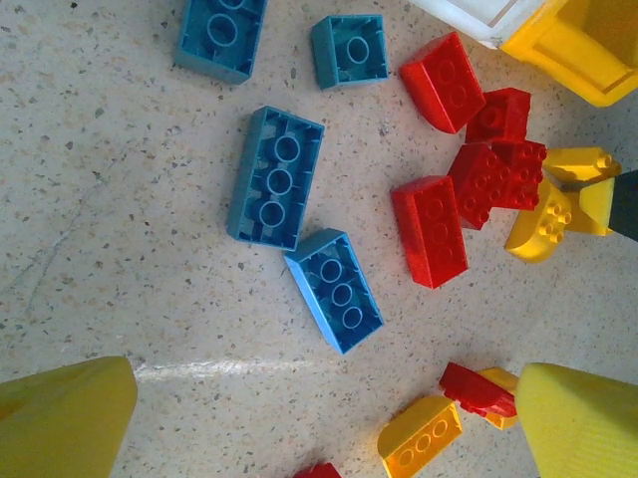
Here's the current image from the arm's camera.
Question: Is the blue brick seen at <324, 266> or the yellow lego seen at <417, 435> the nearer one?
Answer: The blue brick

